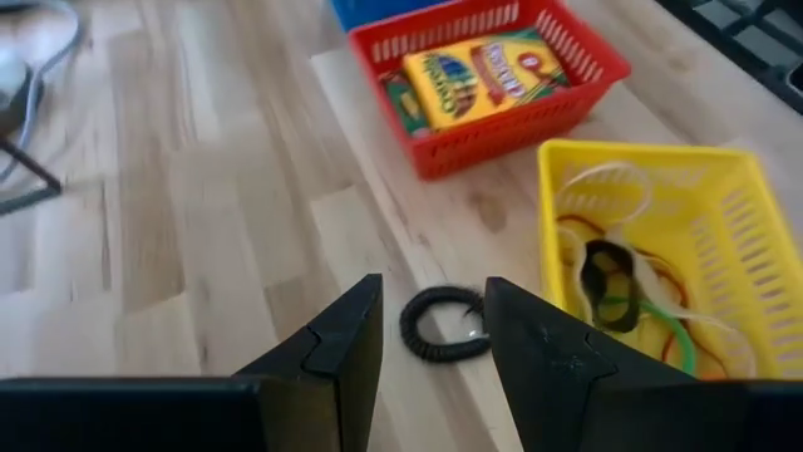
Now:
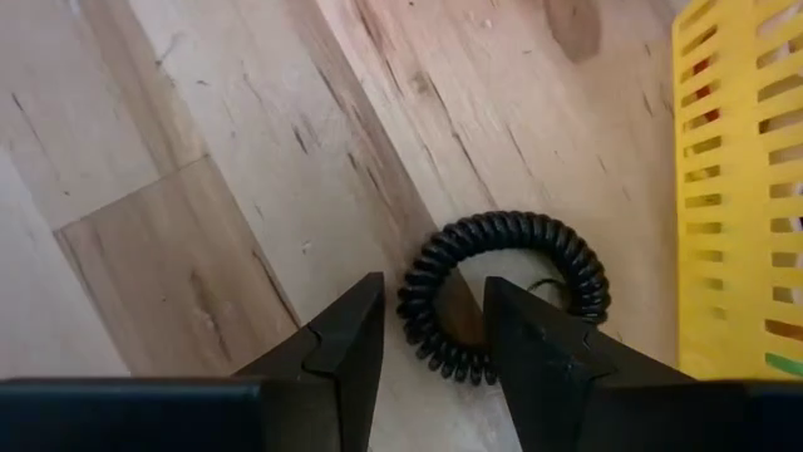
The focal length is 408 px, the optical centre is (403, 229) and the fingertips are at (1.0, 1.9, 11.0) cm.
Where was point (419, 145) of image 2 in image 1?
[420, 265]
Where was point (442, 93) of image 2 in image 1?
[431, 244]
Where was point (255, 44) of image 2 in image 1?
[354, 225]
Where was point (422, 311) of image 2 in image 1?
[408, 327]
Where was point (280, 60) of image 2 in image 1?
[363, 231]
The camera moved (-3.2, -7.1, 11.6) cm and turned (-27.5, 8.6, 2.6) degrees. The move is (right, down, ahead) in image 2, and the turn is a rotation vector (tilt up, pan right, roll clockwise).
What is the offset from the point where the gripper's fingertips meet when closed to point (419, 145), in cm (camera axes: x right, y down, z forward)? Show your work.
Same point in image 1: (420, 265)
Lens distortion: small
Corrected for the turn = (420, 265) rotated by (27.5, -8.6, -2.6) degrees = (353, 60)
Parallax in y = 60 - 145 = -85 px
Pixels from centre = 60 - 229 = -169 px
Depth = (focal length * move down - pixels from centre * move ahead) / parallax = (408 * (-7.1) - (-169) * 11.6) / (-85) = (-2896.8 - (-1960.4)) / (-85) = -936.4 / (-85) = 11.0 cm
Right of the camera = (x - centre x) * depth / focal length = (419 - 403) * 11.0 / 408 = 0.4 cm
Down from the camera = (y - centre y) * depth / focal length = (145 - 229) * 11.0 / 408 = -2.3 cm
From the fingertips = (right, down, depth) - fingertips = (0.4, -2.3, 11.0) - (1.0, 1.9, 11.0) = (-0.6, -4.2, 0.0) cm
Between the fingers? no
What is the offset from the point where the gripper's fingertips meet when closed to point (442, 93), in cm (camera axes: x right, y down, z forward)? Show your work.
Same point in image 1: (431, 244)
Lens distortion: small
Corrected for the turn = (431, 244) rotated by (27.5, -8.6, -2.6) degrees = (364, 35)
Parallax in x = 364 - 442 = -78 px
Pixels from centre = 364 - 403 = -39 px
Depth = (focal length * move right - pixels from centre * move ahead) / parallax = (408 * (-3.2) - (-39) * 11.6) / (-78) = (-1305.6 - (-452.4)) / (-78) = -853.2 / (-78) = 10.9 cm
Right of the camera = (x - centre x) * depth / focal length = (442 - 403) * 10.9 / 408 = 1.0 cm
Down from the camera = (y - centre y) * depth / focal length = (93 - 229) * 10.9 / 408 = -3.6 cm
From the fingertips = (right, down, depth) - fingertips = (1.0, -3.6, 10.9) - (1.0, 1.9, 11.0) = (0.0, -5.5, -0.1) cm
Between the fingers? no
